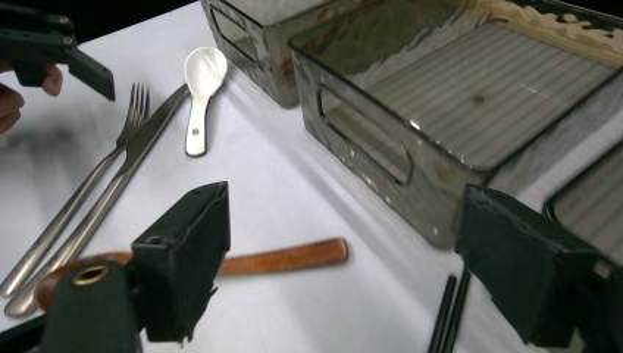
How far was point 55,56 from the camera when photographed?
0.235m

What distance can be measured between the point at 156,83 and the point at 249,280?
254 mm

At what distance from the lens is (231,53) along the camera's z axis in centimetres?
32.7

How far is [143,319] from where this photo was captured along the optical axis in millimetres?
65

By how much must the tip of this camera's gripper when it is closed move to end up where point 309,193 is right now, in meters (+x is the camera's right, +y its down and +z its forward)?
(-0.010, 0.005, 0.114)

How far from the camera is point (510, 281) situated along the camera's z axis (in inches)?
2.92

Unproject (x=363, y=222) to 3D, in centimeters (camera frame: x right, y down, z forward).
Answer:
(3.4, 3.0, 20.7)

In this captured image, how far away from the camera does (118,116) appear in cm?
31.1

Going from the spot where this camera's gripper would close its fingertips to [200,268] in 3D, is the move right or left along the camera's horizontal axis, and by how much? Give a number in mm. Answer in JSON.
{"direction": "left", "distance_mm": 34}

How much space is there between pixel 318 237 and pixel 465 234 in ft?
0.398

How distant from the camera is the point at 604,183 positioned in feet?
0.664

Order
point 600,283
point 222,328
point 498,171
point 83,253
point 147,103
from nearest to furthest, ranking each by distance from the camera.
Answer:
point 600,283
point 498,171
point 222,328
point 83,253
point 147,103

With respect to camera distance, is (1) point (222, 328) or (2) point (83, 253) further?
(2) point (83, 253)

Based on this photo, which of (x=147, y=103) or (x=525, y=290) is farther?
(x=147, y=103)

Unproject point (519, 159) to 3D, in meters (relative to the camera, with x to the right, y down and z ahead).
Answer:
(0.091, -0.007, 0.139)

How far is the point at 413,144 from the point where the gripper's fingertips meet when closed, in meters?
0.061

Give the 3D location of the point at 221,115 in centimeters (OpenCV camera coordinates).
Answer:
(-8.3, -5.6, 29.5)

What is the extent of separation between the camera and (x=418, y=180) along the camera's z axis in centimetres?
16.6

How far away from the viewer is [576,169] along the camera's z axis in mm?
211

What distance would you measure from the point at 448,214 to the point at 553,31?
0.259 m

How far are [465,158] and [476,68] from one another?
11.3 centimetres

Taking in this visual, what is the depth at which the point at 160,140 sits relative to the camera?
0.929ft

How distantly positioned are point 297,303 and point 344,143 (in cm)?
10.6

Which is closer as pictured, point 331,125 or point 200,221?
point 200,221

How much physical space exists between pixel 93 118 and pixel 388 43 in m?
0.291

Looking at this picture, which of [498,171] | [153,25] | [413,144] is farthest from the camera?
[153,25]

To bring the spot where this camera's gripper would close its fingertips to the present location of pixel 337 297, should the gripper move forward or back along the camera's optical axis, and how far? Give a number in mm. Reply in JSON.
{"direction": "forward", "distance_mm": 68}
